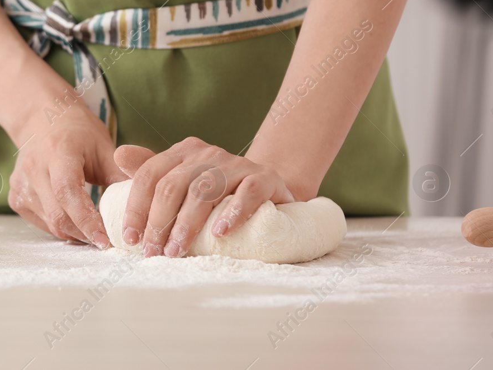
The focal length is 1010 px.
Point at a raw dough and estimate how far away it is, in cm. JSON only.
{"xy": [251, 237], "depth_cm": 80.3}
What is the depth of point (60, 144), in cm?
97.4
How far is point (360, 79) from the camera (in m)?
0.991
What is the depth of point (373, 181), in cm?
118.1
